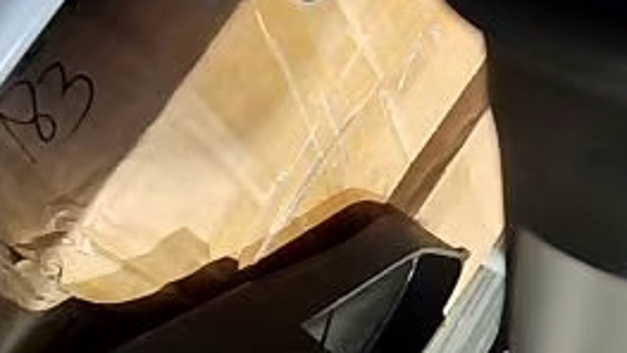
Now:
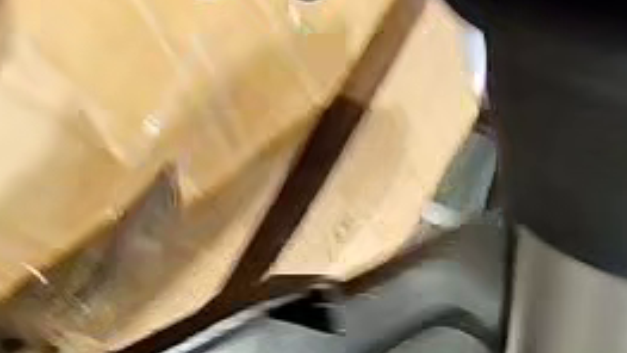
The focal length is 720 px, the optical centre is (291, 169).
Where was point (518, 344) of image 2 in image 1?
on the gripper
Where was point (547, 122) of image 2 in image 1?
on the gripper
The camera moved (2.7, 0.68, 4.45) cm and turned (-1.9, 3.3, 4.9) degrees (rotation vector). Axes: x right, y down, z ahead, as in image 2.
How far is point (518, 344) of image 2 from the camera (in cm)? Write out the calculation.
Same point in image 1: it moves with the camera, so can't triangulate
Depth by eye ≈ 8.5 cm
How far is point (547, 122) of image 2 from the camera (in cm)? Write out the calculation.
Same point in image 1: it moves with the camera, so can't triangulate
Depth by eye ≈ 6.6 cm
